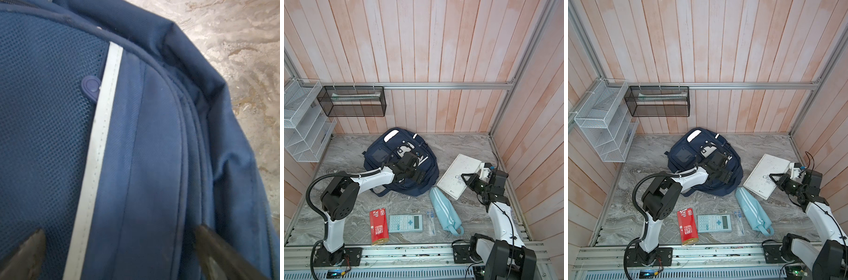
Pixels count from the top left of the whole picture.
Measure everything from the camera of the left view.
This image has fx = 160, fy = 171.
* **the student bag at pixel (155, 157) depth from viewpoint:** 10.4 cm
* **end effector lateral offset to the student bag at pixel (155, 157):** Right by 2.4 cm
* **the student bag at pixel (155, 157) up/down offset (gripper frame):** Up by 3.3 cm
